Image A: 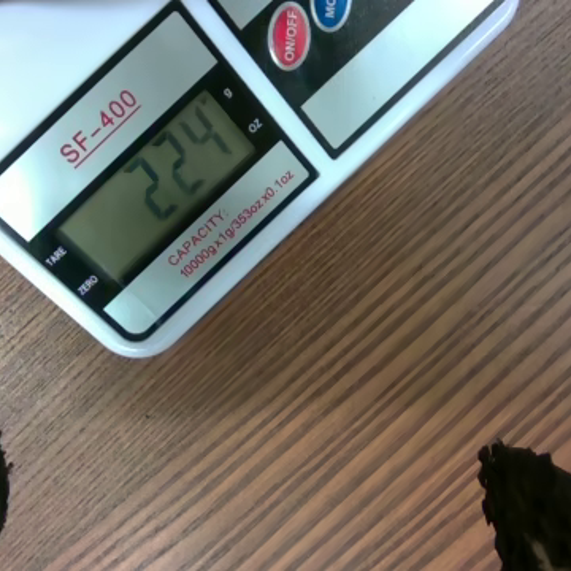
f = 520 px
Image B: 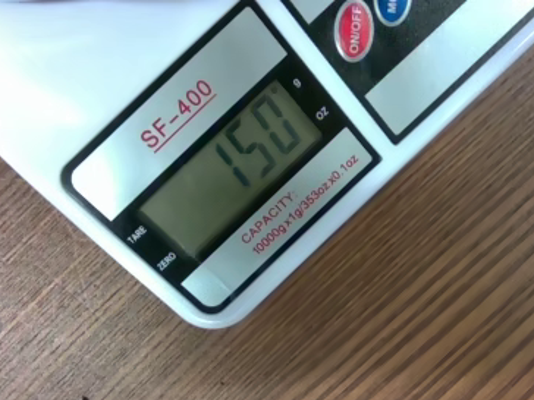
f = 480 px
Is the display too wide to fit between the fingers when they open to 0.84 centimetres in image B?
yes
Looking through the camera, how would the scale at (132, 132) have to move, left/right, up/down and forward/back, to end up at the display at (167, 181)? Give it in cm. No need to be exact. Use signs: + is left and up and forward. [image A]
[-1, -1, 0]
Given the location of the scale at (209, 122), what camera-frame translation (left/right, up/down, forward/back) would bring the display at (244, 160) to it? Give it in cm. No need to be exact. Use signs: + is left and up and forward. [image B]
[1, 1, 0]
